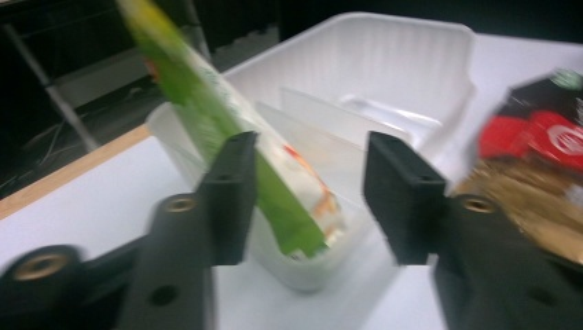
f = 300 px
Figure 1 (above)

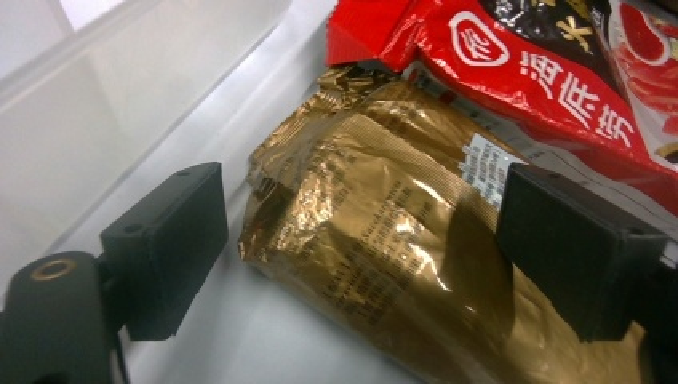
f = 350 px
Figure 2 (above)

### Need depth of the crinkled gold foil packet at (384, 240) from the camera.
3 inches

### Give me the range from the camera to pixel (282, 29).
6 inches

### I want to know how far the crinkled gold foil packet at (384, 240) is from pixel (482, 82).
3 inches

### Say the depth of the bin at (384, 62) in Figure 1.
12 inches

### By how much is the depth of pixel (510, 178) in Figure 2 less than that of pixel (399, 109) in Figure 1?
9 inches

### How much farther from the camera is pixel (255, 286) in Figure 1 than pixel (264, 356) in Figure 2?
4 inches

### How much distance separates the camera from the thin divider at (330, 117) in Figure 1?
9 inches

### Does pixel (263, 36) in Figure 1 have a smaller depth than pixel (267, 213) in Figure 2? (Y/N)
N

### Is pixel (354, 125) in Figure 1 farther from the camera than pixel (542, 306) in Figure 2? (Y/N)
Y

